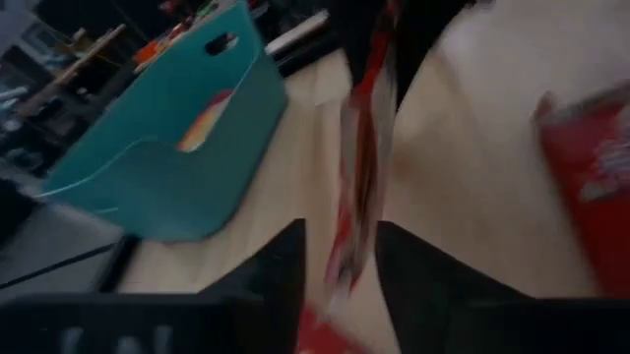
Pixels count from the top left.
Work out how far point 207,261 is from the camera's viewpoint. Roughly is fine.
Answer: 29 cm.
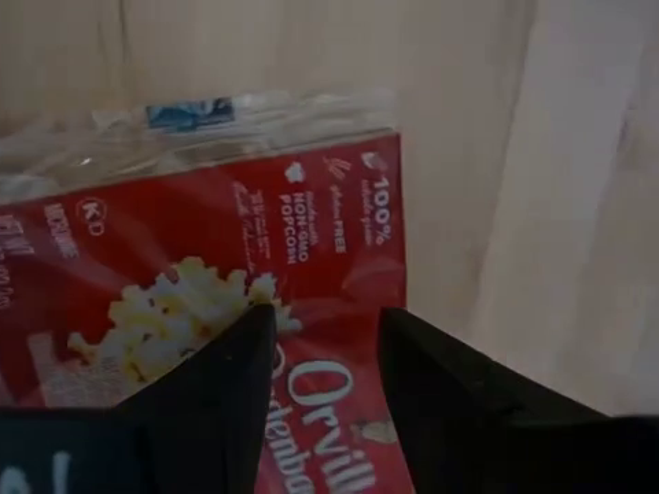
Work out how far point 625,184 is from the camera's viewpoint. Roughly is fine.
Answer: 15 cm.
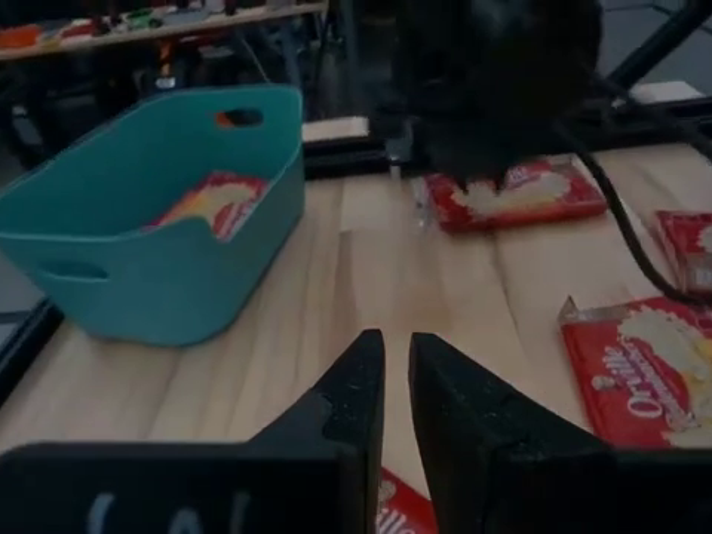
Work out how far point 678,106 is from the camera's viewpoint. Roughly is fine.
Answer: 57 cm.
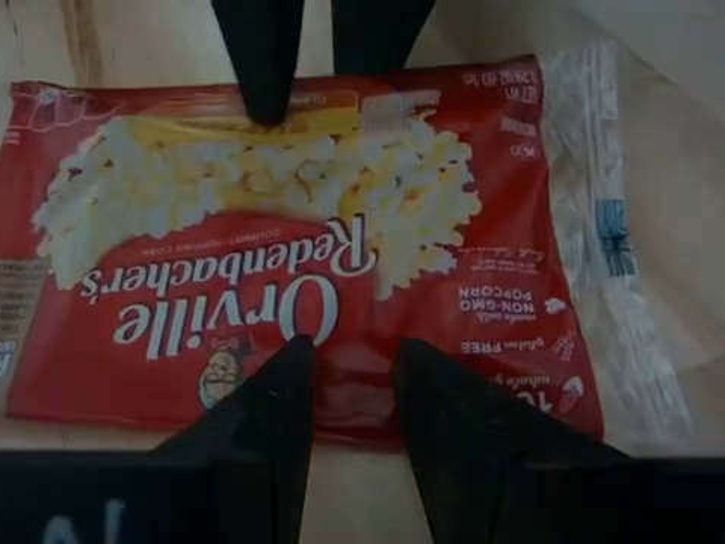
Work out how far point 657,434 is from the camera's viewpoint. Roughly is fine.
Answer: 9 cm.
